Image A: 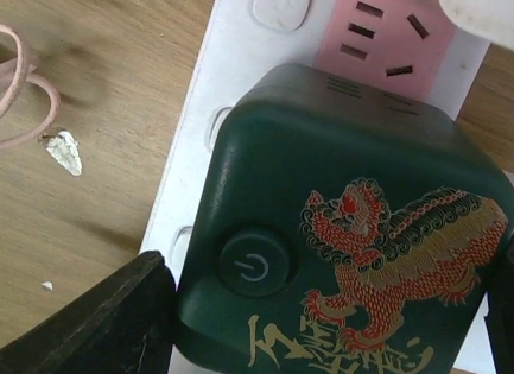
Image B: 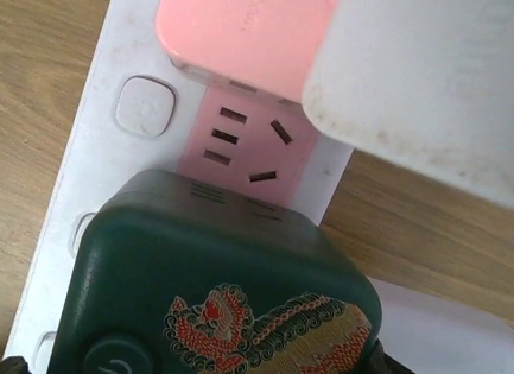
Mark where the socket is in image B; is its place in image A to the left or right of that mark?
right

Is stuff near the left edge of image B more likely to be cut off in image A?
no

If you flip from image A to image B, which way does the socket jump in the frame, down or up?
down

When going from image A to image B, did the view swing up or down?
up

